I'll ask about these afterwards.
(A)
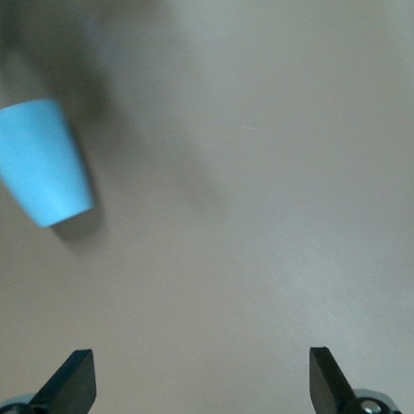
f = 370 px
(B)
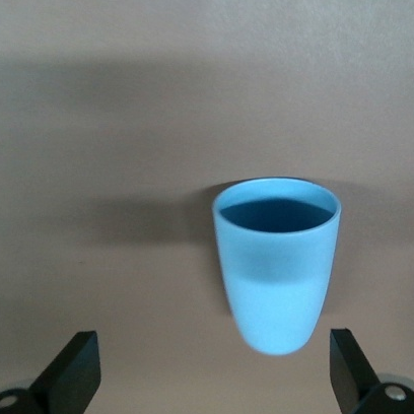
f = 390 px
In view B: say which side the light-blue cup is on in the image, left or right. Right.
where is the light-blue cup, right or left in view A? Left.
